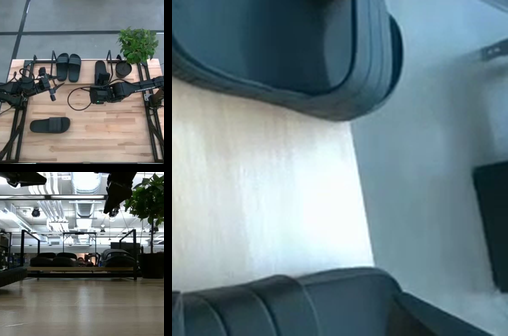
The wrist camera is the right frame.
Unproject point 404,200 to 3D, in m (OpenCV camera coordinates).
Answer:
(0.236, 0.127, 2.197)

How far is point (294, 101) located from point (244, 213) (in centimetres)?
8.0

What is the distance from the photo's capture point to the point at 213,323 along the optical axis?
0.773 feet

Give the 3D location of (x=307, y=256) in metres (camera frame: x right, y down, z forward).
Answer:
(-0.022, 0.059, 0.369)

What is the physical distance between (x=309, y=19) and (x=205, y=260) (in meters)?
0.17

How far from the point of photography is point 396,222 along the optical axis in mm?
2113

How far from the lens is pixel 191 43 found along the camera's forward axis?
287 millimetres

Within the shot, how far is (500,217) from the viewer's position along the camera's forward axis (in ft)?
8.50

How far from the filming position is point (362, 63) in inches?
14.14

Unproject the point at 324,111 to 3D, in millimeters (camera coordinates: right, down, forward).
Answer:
(-12, -38, 387)

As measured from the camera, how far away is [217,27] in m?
0.31

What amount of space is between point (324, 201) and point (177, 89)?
0.14 m

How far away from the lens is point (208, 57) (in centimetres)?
29.7

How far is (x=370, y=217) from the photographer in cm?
199.0

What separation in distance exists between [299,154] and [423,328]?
29.5cm

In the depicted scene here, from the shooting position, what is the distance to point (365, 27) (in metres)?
0.36
